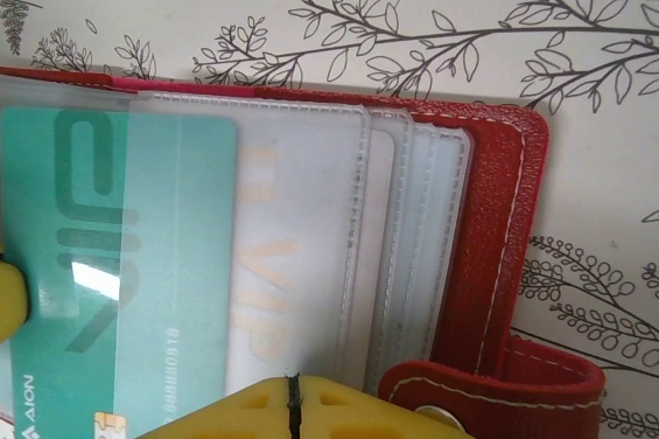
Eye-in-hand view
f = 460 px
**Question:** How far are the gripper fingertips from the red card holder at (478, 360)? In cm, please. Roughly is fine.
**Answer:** About 4 cm.

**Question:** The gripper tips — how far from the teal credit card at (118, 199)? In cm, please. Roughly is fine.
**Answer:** Estimated at 6 cm.

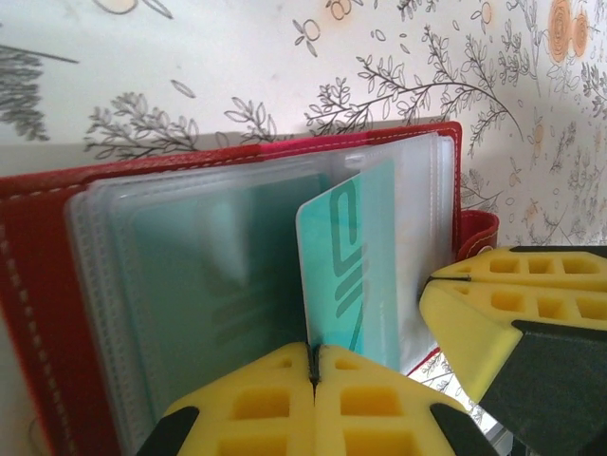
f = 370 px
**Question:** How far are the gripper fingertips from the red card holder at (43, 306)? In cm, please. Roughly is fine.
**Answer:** About 6 cm.

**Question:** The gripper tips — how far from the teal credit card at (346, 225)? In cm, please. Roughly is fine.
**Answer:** Estimated at 4 cm.

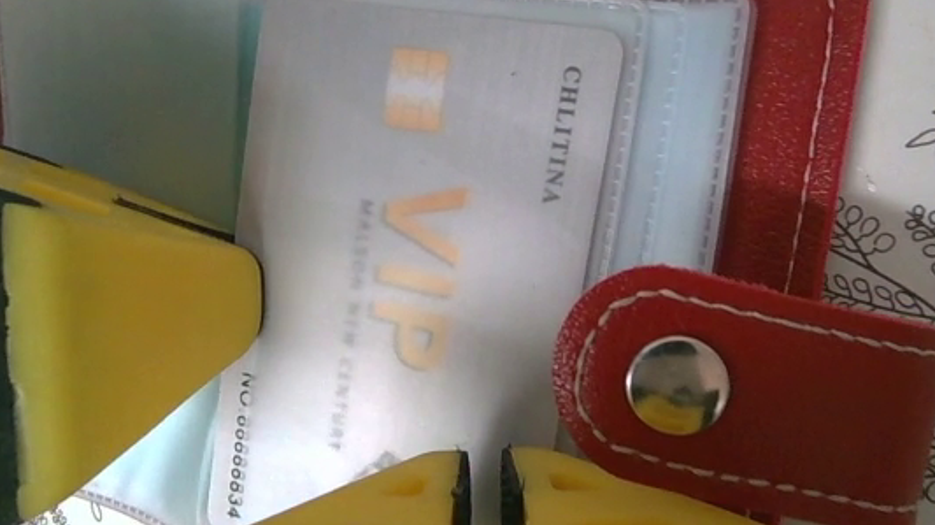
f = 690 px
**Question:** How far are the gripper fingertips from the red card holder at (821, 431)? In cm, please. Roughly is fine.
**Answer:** About 4 cm.

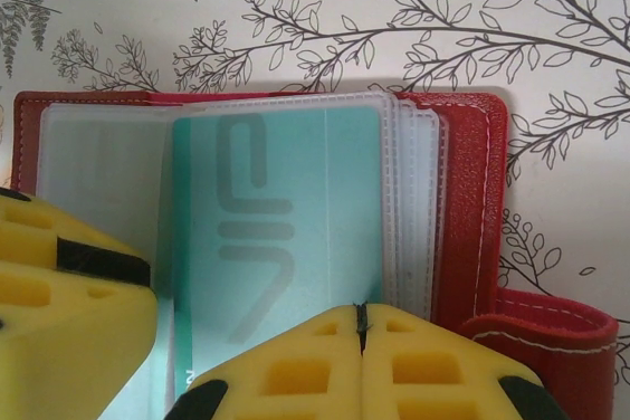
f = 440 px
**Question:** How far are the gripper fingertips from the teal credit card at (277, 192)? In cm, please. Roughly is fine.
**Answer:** About 4 cm.

